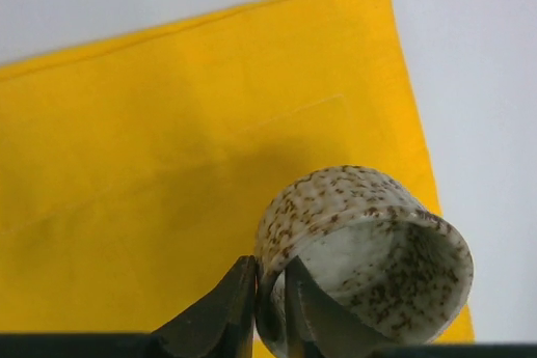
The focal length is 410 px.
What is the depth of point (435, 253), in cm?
14.2
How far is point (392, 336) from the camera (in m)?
0.155
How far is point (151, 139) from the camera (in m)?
0.144
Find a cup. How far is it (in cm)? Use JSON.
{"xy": [393, 263], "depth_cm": 16.4}
